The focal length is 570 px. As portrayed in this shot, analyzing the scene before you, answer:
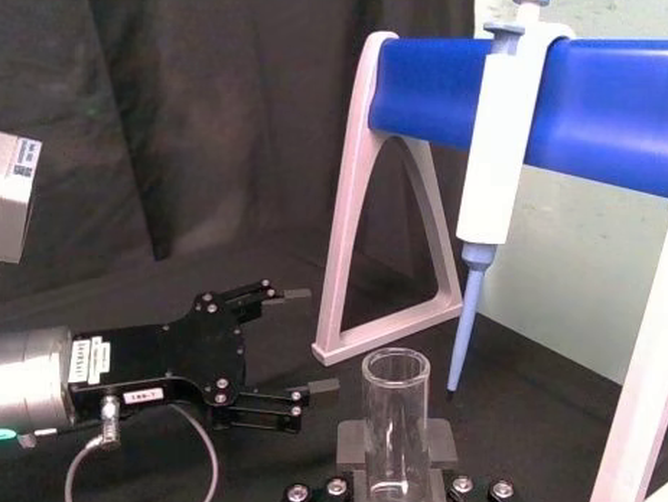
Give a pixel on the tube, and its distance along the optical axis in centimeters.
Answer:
[396, 447], 14.1 centimeters

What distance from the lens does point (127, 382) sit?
0.314 meters

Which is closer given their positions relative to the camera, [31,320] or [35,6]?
[35,6]

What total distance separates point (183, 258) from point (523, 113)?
1.820ft

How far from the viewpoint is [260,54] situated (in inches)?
28.65

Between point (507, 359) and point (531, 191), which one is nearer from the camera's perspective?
point (507, 359)

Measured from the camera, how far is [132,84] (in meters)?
0.672

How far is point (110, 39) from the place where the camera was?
0.644 m

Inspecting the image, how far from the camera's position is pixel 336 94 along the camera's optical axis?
2.574 feet

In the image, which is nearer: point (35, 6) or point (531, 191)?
point (35, 6)

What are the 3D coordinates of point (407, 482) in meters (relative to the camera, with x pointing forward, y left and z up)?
(0.142, -0.019, -0.059)

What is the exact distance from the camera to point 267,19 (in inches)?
28.15

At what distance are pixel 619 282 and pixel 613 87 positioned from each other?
1.826 ft

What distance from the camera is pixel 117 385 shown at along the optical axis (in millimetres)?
313

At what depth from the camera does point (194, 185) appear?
0.756m

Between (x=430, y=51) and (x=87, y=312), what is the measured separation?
1.553ft

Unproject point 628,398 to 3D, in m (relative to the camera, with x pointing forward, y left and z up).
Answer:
(0.266, -0.141, -0.071)

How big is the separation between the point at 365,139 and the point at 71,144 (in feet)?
1.255
